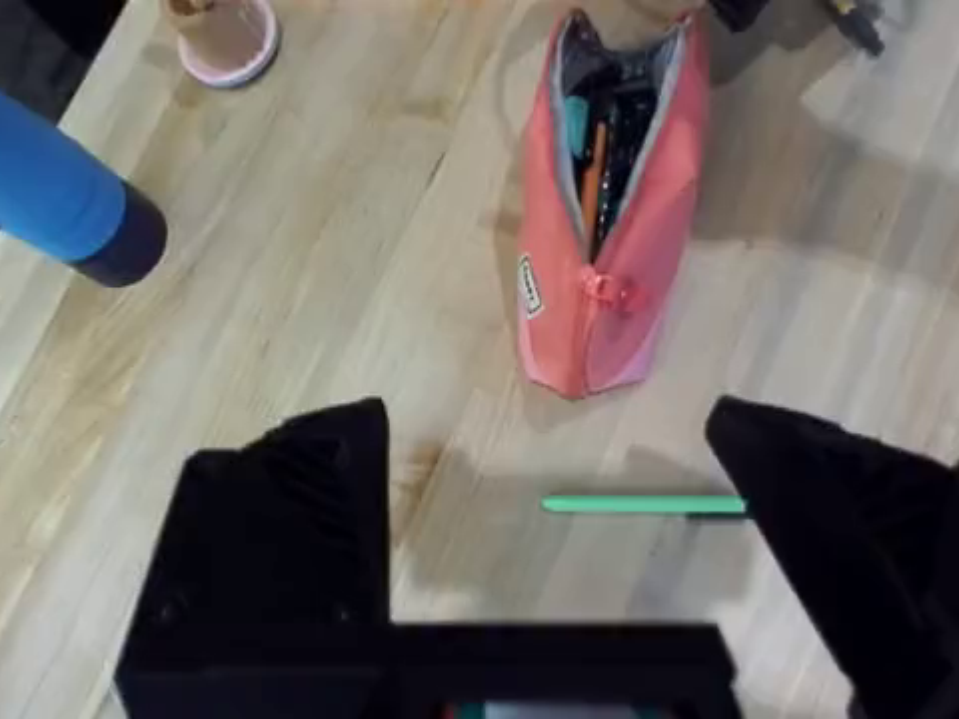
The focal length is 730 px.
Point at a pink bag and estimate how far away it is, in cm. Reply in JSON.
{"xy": [592, 302], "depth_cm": 37.9}
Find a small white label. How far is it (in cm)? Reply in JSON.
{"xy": [530, 290], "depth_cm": 43.2}
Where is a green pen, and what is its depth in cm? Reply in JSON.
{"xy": [560, 502], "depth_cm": 44.5}
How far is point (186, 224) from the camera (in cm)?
55.4
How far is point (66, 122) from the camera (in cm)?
60.4
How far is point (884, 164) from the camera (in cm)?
45.3
